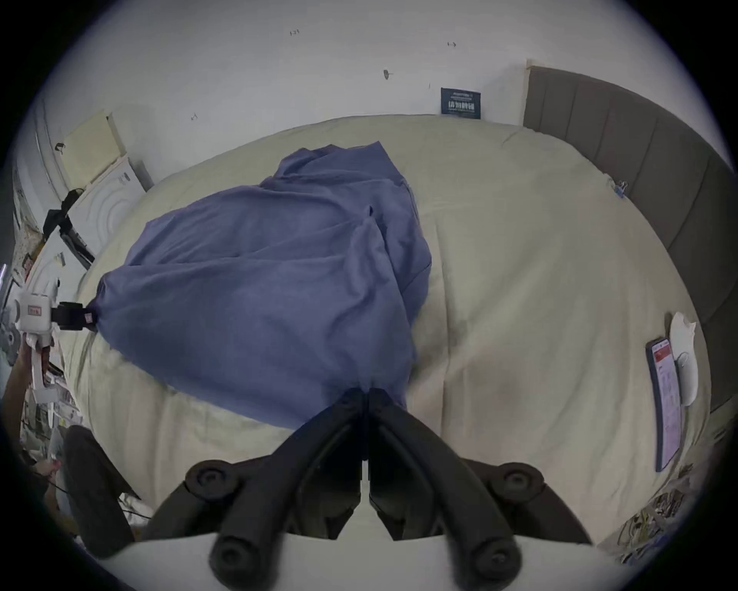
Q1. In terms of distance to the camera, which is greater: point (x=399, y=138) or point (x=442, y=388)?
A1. point (x=399, y=138)

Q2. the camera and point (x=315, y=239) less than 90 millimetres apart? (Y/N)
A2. N

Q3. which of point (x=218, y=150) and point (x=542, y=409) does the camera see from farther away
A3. point (x=218, y=150)

